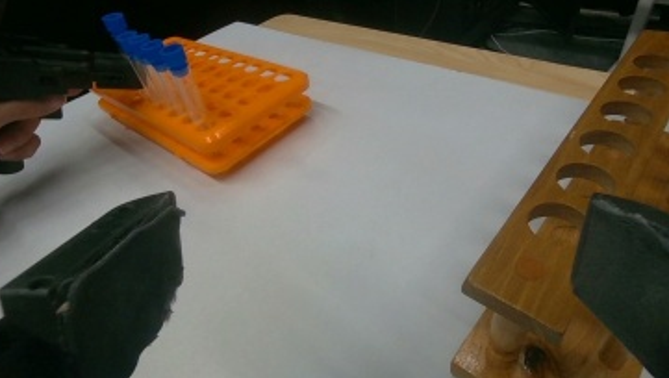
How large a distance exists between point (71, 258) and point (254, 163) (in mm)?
301

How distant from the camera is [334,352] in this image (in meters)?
0.222

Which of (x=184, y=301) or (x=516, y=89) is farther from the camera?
(x=516, y=89)

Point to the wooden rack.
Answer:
[592,186]

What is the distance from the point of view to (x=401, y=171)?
0.323 metres

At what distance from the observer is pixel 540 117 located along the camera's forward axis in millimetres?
347

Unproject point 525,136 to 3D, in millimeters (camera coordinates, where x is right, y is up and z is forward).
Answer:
(158, 44, 332)

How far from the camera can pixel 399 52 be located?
525 millimetres

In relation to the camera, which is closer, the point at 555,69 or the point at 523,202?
the point at 523,202

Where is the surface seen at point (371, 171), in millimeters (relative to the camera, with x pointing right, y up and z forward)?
(30, 14, 329)

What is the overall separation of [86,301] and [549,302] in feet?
0.440

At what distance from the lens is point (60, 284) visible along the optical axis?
0.055 metres

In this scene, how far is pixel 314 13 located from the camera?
1.618m

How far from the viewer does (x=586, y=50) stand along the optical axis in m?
1.630

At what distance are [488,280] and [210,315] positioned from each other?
0.176 metres

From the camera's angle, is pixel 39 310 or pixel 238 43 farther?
pixel 238 43

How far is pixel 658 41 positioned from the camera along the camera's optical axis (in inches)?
9.70

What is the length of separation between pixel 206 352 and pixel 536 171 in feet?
0.851
